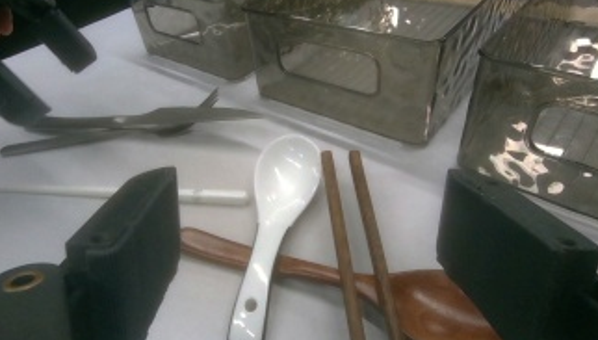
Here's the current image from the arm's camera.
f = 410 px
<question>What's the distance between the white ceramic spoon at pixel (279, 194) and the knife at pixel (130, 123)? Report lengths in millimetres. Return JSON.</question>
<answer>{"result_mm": 150}</answer>
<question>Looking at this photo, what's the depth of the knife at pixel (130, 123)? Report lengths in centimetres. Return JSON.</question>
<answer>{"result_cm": 31.1}</answer>
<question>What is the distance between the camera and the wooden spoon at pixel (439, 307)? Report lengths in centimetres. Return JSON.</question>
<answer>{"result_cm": 17.3}</answer>
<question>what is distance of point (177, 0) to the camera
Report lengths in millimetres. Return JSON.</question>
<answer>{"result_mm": 349}</answer>
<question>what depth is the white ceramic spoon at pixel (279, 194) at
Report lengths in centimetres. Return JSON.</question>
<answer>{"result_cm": 23.9}</answer>
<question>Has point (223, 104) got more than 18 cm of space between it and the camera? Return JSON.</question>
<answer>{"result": true}</answer>
